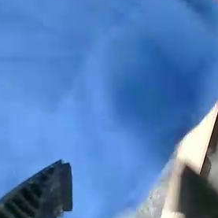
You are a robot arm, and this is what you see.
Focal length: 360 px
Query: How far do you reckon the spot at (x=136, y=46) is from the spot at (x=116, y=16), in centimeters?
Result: 1.6 cm
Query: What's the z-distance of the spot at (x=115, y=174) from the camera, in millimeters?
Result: 178 mm
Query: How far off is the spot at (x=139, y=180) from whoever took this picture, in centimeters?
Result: 18.0 cm
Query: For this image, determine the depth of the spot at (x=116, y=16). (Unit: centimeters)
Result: 16.2 cm
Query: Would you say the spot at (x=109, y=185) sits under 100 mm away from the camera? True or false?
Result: false
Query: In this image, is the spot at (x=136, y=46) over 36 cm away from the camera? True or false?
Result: false
